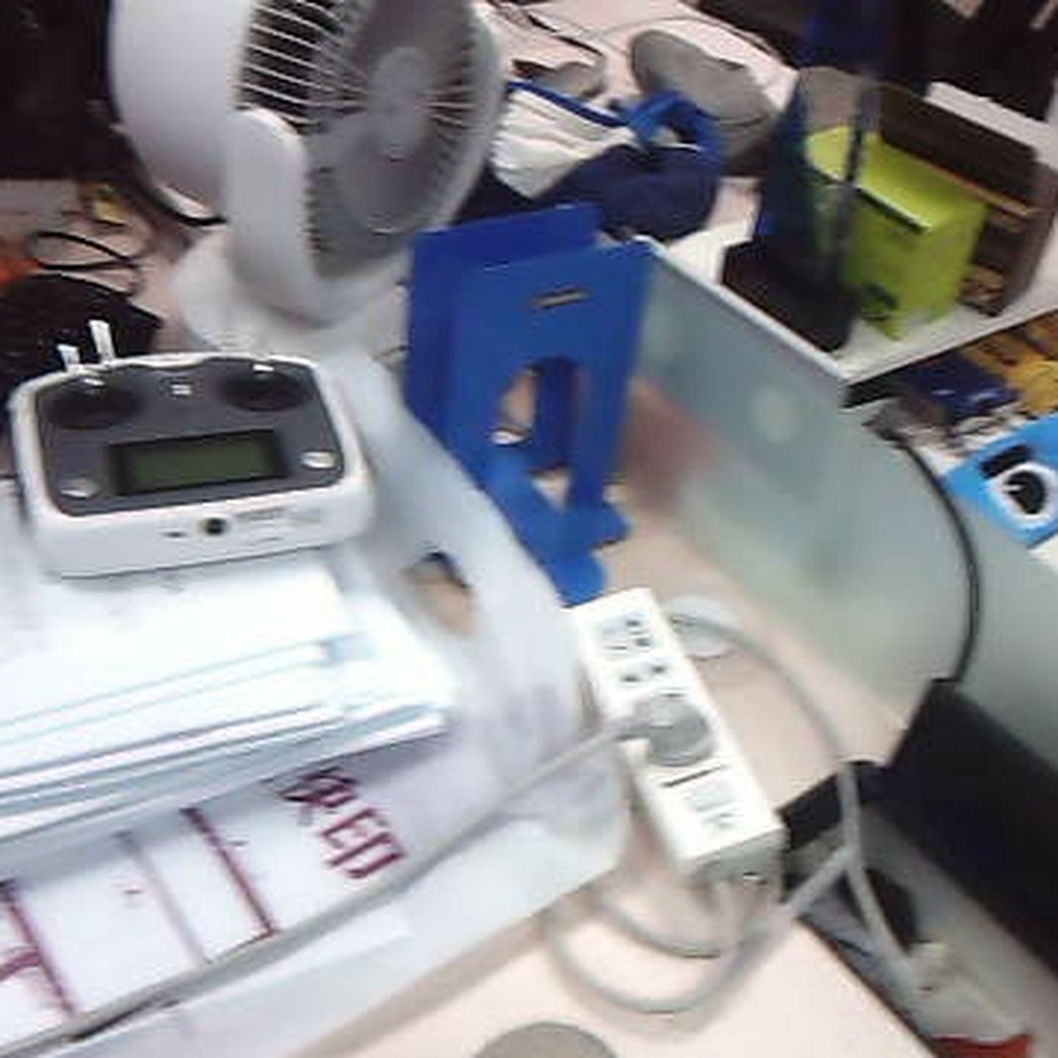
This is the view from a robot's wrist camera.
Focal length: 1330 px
**If a horizontal line sweeps down the photo from its top edge, which would it touch first, the power strip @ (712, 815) or the white fan?**
The white fan.

**Would the power strip have a bigger row number than the white fan in an image array where row 0 is the top?**
Yes.

**Would the claim 'the white fan sits to the left of the power strip from the camera's view' be a mistake?**
No.

**Which of the power strip or the white fan would come nearer the other if slid leftward in the camera's view?**
The power strip.

